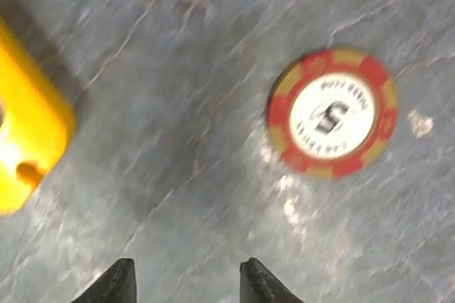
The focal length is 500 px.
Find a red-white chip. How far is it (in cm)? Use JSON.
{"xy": [332, 111], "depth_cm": 15.2}
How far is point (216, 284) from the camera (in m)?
0.178
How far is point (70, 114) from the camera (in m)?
0.146
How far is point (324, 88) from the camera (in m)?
0.149
